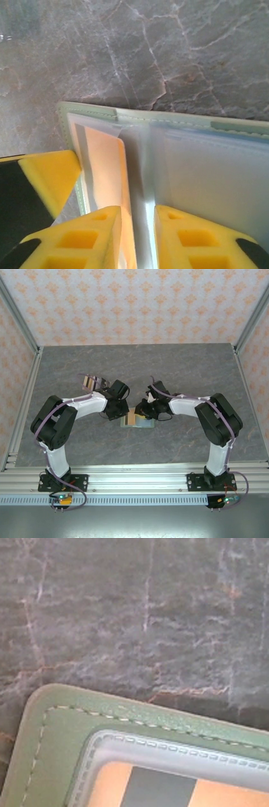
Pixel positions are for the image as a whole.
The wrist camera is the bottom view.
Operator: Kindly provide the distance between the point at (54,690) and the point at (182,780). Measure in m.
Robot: Around 0.032m.
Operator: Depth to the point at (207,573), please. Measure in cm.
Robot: It's about 9.4cm away.
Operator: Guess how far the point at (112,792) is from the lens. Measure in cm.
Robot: 9.2cm from the camera.
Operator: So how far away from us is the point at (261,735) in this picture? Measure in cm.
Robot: 10.6cm or so.
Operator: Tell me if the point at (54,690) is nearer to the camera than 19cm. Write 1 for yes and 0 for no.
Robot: 1
